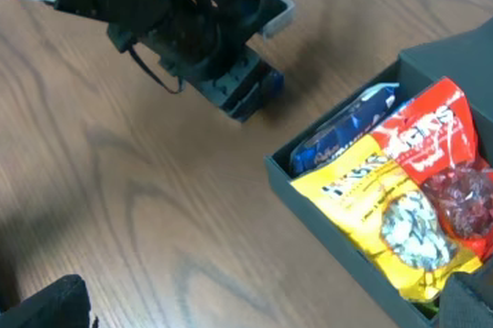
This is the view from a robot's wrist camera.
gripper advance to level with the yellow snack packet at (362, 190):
268 mm
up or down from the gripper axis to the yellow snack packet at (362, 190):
down
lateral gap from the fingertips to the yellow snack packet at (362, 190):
right 89 mm
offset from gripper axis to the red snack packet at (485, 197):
right 199 mm, down 135 mm
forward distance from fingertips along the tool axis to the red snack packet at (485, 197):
268 mm
